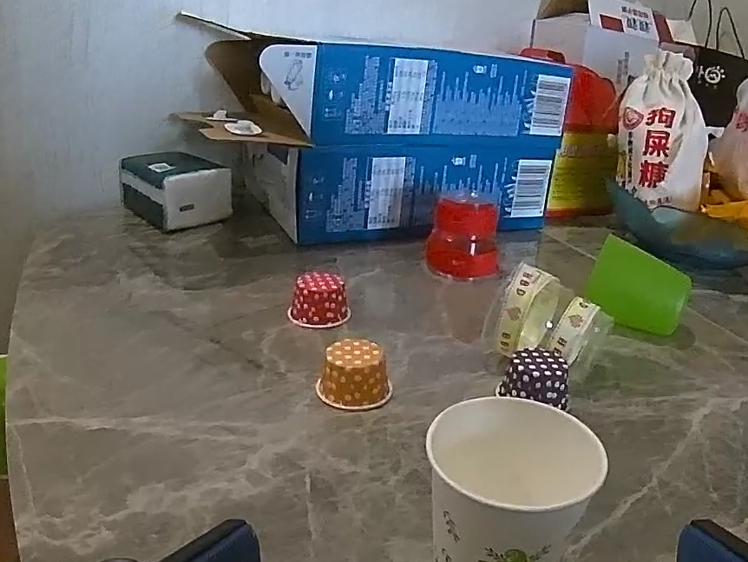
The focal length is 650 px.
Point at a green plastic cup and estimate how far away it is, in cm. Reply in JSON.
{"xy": [640, 284], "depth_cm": 52.2}
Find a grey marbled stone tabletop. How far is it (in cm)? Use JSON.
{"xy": [727, 456], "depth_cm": 40.4}
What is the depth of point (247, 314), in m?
0.500
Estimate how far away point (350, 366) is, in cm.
39.4
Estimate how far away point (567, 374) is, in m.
0.448
